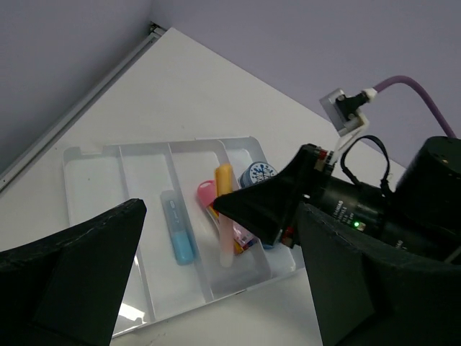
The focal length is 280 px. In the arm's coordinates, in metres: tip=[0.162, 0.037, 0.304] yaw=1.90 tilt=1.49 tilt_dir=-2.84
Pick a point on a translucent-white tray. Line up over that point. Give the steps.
Translucent-white tray: pixel (163, 290)
Going straight down, the gripper lands at: (134, 303)
Gap right in the image ≈ 0.037 m
Gap up in the image ≈ 0.020 m
Image right, in the arm's axes = (cos(yaw), sin(yaw)) = (cos(1.90), sin(1.90)) = (-0.323, 0.946)
Image up, in the arm's axes = (-sin(yaw), cos(yaw)) = (-0.946, -0.323)
Move = gap right * image right + gap up * image up = 0.037 * (-0.323, 0.946) + 0.020 * (-0.946, -0.323) = (-0.031, 0.029) m
Target = tip + move = (0.162, 0.037) + (-0.031, 0.029) = (0.131, 0.066) m
Distance to move = sqrt((-0.031)^2 + 0.029^2) = 0.042 m
Lined up before the move (within 0.02 m)? 0.042 >= 0.02, so no
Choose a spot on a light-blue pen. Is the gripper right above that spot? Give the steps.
Light-blue pen: pixel (175, 221)
Going straight down, the gripper lands at: (134, 303)
Gap right in the image ≈ 0.037 m
Gap up in the image ≈ 0.116 m
Image right, in the arm's axes = (cos(yaw), sin(yaw)) = (cos(1.90), sin(1.90)) = (-0.323, 0.946)
Image up, in the arm's axes = (-sin(yaw), cos(yaw)) = (-0.946, -0.323)
Move = gap right * image right + gap up * image up = 0.037 * (-0.323, 0.946) + 0.116 * (-0.946, -0.323) = (-0.122, -0.002) m
Target = tip + move = (0.162, 0.037) + (-0.122, -0.002) = (0.040, 0.035) m
Distance to move = sqrt((-0.122)^2 + (-0.002)^2) = 0.122 m
Lined up (within 0.02 m)? 0.122 >= 0.02, so no
